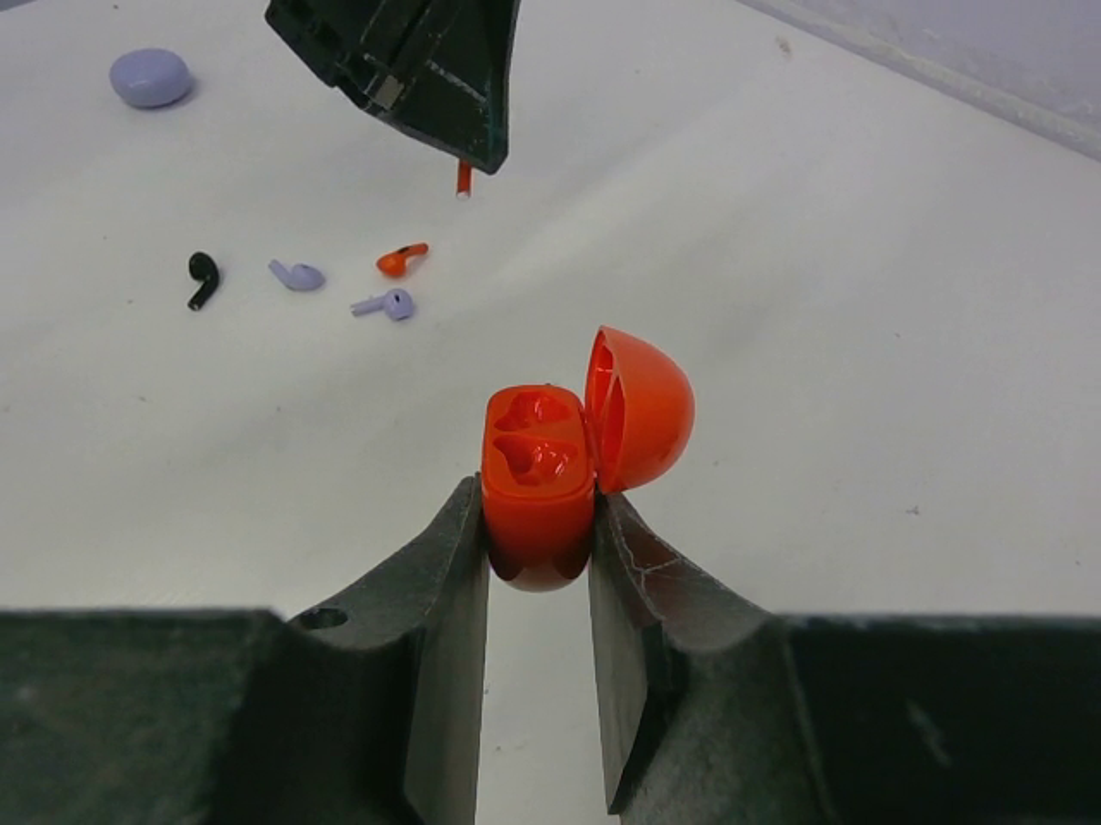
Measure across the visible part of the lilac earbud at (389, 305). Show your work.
Real size ≈ 3.3 cm
Opposite edges: (353, 305), (413, 305)
Size in pixels = 413 − 353 = 60 px
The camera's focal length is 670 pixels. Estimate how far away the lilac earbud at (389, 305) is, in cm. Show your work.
Distance from the camera = focal length × real size ÷ size in pixels = 670 × 3.3 ÷ 60 = 36.9 cm
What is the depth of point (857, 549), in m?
0.293
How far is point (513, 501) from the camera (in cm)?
11.2
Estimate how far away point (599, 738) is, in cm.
24.7
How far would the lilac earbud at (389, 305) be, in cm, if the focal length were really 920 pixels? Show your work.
Distance from the camera = focal length × real size ÷ size in pixels = 920 × 3.3 ÷ 60 = 50.6 cm
